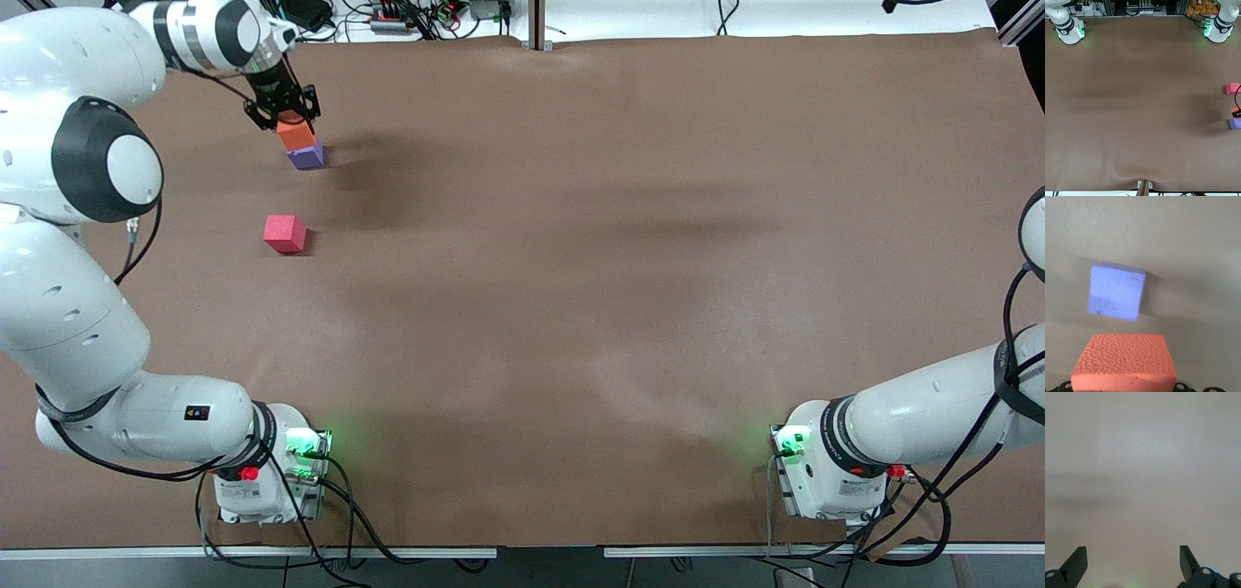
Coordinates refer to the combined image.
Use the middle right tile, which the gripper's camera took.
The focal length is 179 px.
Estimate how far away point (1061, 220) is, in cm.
24.2
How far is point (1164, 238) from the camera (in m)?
0.242
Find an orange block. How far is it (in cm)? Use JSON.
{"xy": [1124, 367], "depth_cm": 10.2}
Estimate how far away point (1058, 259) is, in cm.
25.8
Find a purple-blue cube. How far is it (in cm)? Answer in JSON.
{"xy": [1115, 291], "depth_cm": 20.8}
